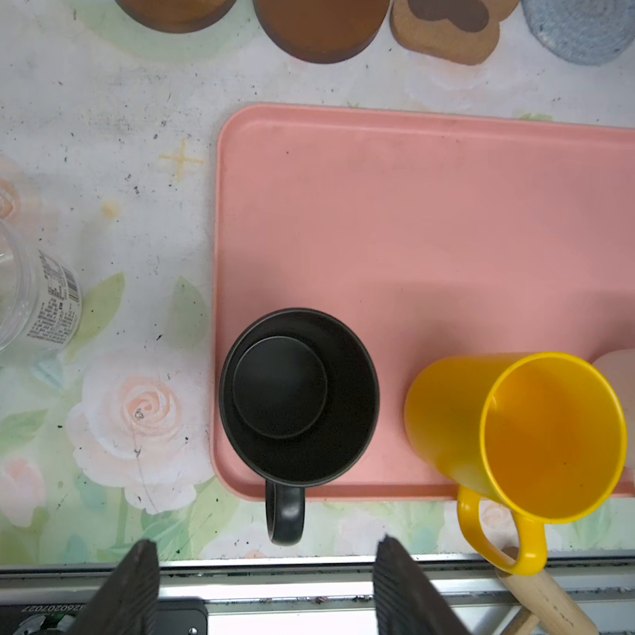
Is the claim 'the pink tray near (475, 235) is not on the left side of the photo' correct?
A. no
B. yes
B.
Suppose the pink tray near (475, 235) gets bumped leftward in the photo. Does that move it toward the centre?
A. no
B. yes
B.
